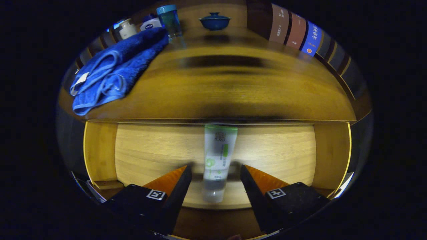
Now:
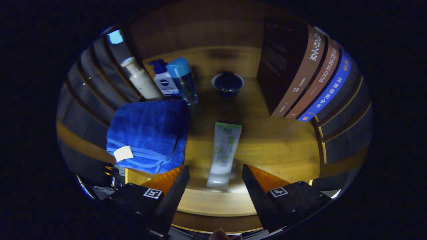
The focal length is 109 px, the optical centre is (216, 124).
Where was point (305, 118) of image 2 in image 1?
[308, 50]
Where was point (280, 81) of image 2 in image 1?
[265, 12]
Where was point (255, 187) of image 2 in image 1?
on the gripper
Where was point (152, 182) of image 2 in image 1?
on the gripper
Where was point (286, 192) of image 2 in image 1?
on the gripper
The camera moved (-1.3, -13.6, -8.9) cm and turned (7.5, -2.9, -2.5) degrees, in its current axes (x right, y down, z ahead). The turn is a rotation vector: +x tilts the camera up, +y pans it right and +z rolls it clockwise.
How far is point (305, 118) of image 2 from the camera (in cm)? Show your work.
In image 1: (308, 50)
Lens distortion: too large to triangulate
Depth: about 20.5 cm
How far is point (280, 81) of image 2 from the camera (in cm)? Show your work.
In image 1: (265, 12)
Lens distortion: too large to triangulate
Depth: about 16.5 cm
